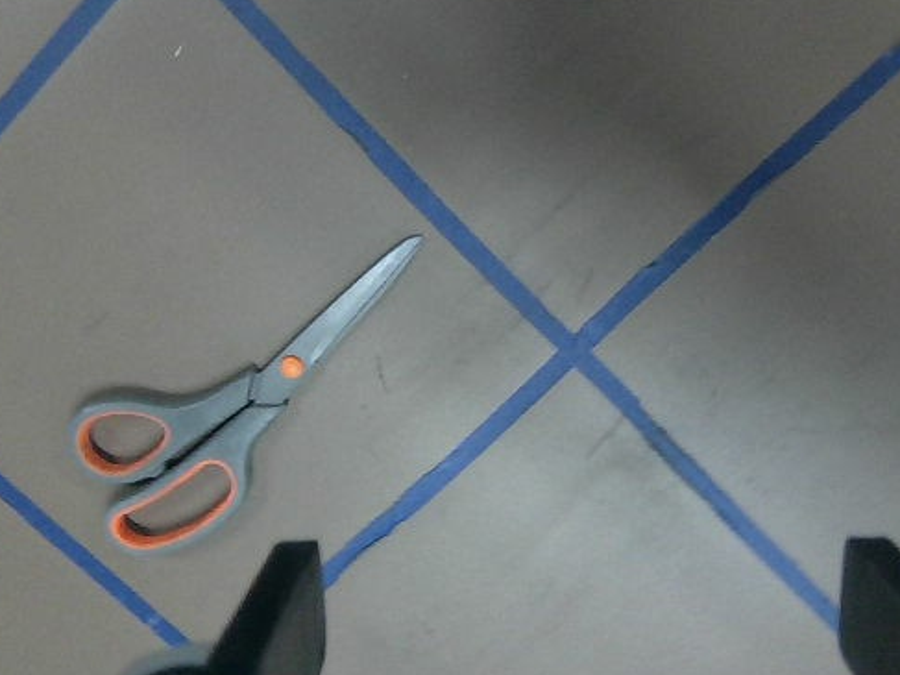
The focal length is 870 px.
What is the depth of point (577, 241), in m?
0.374
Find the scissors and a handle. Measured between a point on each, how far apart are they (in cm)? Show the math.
Scissors: pixel (185, 444), depth ≈ 38.7 cm
Handle: pixel (222, 454), depth ≈ 38.8 cm
Gap in the image plane ≈ 1.7 cm
Depth gap = 38.8 - 38.7 = 0.1 cm
Straight-line distance = sqrt(gap in the image plane^2 + depth gap^2) = sqrt(1.7^2 + 0.1^2) = 1.7 cm
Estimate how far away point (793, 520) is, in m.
0.402
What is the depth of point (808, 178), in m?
0.365
